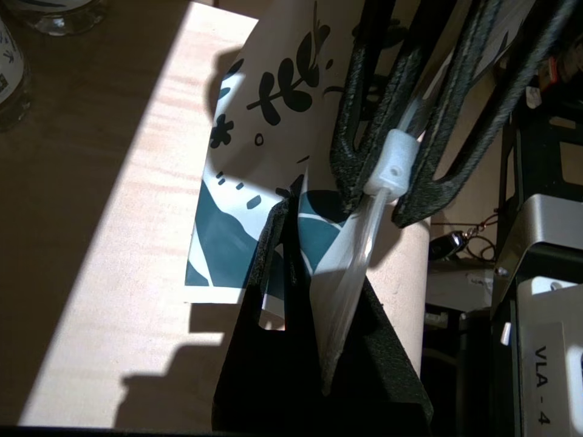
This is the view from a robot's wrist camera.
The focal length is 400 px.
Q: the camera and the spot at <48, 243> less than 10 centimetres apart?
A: no
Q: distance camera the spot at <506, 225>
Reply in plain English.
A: Measured from the camera, the spot at <506, 225> is 43.5 centimetres away.
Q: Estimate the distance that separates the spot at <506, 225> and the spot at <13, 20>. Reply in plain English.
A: The spot at <13, 20> lies at a distance from the spot at <506, 225> of about 47.6 centimetres.
